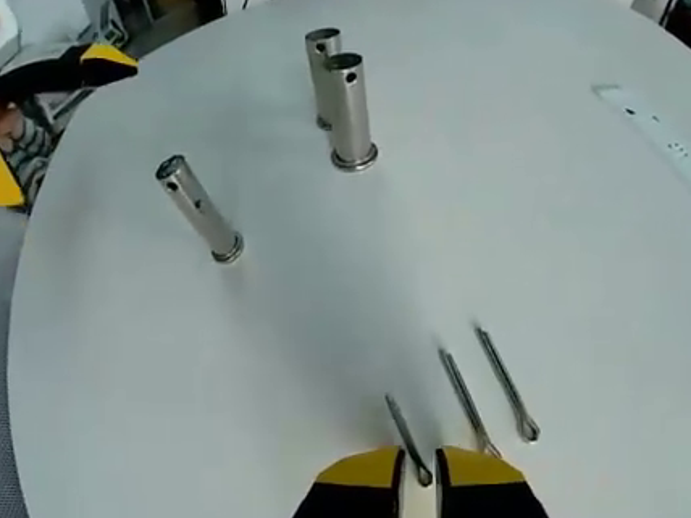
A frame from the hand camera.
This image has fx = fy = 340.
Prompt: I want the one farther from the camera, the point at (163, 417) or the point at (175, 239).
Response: point at (175, 239)

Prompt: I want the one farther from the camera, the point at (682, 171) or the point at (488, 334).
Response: point at (682, 171)

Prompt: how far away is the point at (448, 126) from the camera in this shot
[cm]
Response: 20.0

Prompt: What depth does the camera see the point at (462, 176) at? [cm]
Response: 17.7

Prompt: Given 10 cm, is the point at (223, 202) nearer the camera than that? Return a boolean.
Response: false

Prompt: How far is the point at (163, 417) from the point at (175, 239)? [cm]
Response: 9.9

